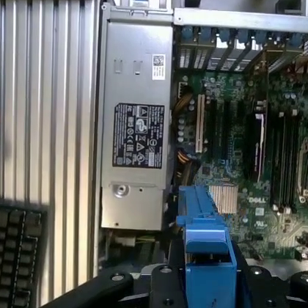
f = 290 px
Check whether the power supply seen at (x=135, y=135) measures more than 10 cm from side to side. no
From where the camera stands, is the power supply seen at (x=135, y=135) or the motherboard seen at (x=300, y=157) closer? the power supply
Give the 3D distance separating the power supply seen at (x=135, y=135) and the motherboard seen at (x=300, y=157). 27.9 cm
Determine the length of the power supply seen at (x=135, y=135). 21.6 cm
